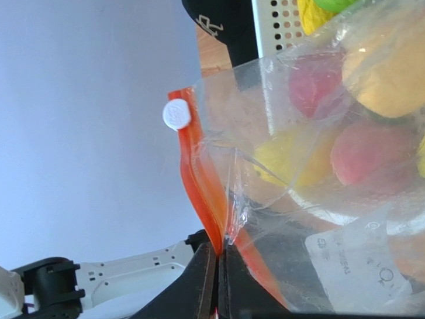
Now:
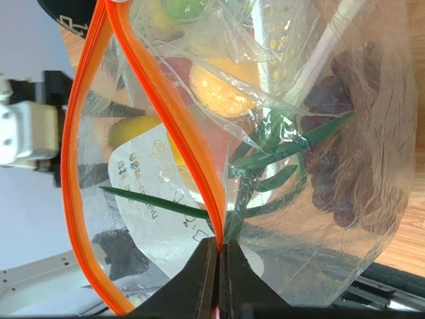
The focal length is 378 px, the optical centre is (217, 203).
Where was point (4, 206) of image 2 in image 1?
[118, 190]
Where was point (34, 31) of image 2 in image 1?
[173, 33]
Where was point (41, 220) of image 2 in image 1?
[147, 208]
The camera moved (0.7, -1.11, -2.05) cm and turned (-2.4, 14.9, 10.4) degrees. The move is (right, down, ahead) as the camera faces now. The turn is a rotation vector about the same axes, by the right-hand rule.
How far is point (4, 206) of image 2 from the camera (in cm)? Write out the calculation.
Same point in image 1: (118, 190)
Lens distortion: small
Without the rotation = (118, 190) rotated by (2.4, -14.9, -10.4) degrees = (0, 202)
Disparity in x = 0 - 4 = -4 px, too small to triangulate
Estimated depth ≈ 84.1 cm
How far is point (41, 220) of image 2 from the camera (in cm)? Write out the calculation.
Same point in image 1: (147, 208)
Lens distortion: small
Without the rotation = (147, 208) rotated by (2.4, -14.9, -10.4) degrees = (39, 215)
Disparity in y = 215 - 220 = -5 px, too small to triangulate
Estimated depth ≈ 89.8 cm
